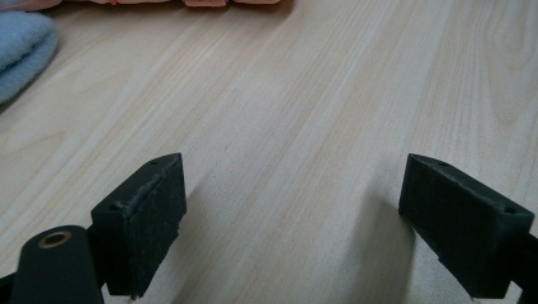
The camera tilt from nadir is 28°.
